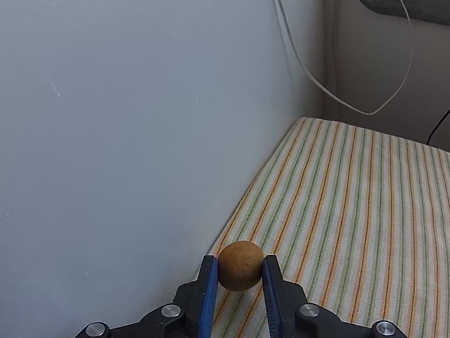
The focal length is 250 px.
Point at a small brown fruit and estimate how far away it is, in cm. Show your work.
Location: (241, 259)
Opposite edges: (240, 240), (240, 291)
Span in the image = 291 - 240 = 51 px
True span: about 2.5 cm
Distance from the camera = focal length * true span / span in the image = 250 * 2.5 / 51 = 12.3 cm
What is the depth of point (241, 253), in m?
0.119
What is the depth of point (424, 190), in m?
0.160
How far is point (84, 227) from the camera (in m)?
0.072
